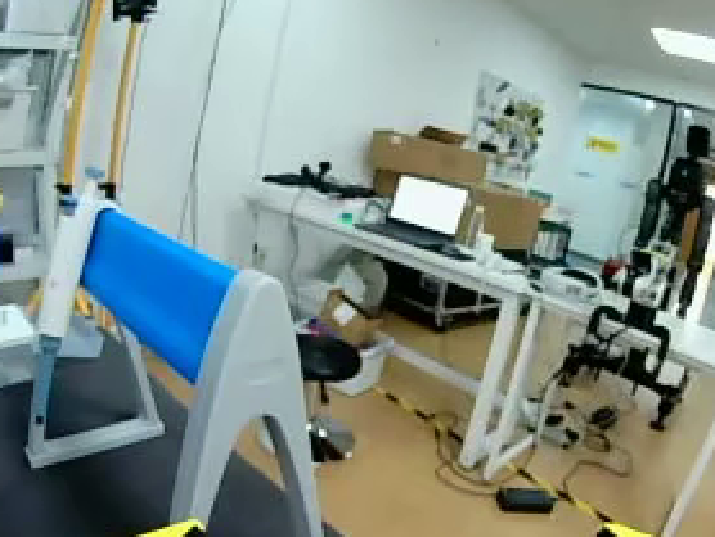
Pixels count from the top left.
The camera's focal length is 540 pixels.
Q1. Point (639, 389) and point (132, 214): which is further from the camera?
A1. Point (639, 389)

Q2. Find the depth of point (417, 86).
A2. 3.74 meters

Q3. Distance of point (204, 44) from the lens?
A3. 2.55 meters

Q4. point (394, 448) further from lens than point (402, 116)
A4. No

